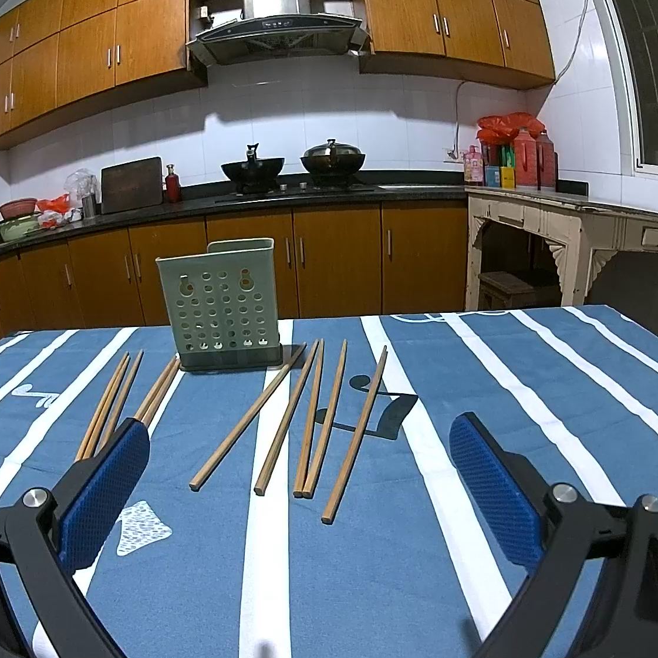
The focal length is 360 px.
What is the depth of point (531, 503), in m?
0.06
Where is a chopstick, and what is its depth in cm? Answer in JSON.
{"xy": [243, 422], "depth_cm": 32.9}
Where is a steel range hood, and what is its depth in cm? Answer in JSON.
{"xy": [279, 24], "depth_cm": 129.9}
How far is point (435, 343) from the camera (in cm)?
46.7
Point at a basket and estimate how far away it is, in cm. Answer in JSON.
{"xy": [220, 292], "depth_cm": 40.2}
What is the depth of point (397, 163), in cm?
193.9
